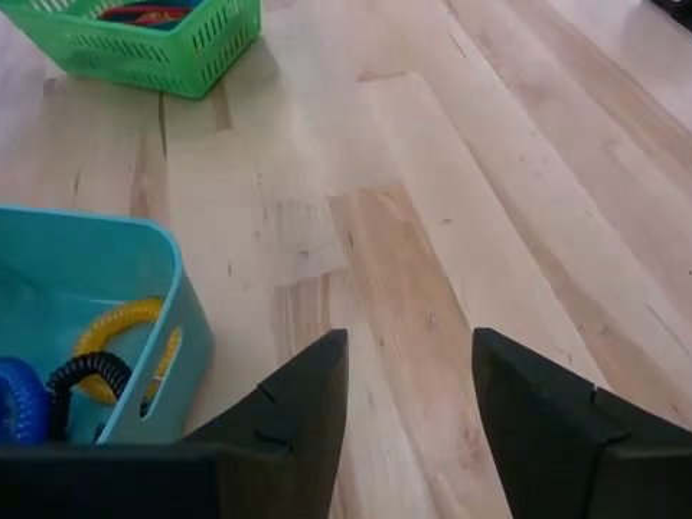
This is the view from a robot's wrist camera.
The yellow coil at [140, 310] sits 6.2 in from the gripper's fingertips.
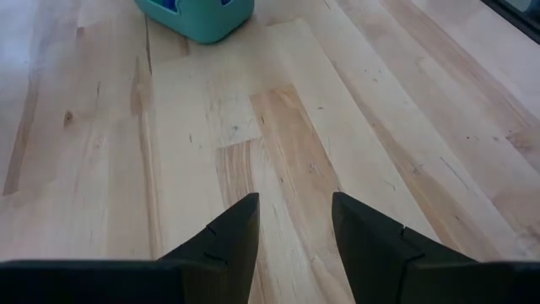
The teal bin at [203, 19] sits 9.0 in from the gripper's fingertips.
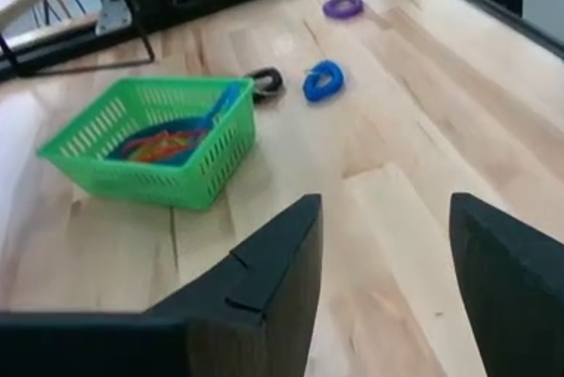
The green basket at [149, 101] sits 15.6 in from the gripper's fingertips.
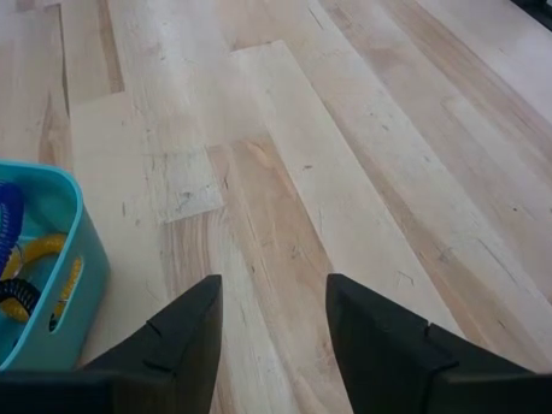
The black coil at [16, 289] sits 5.5 in from the gripper's fingertips.
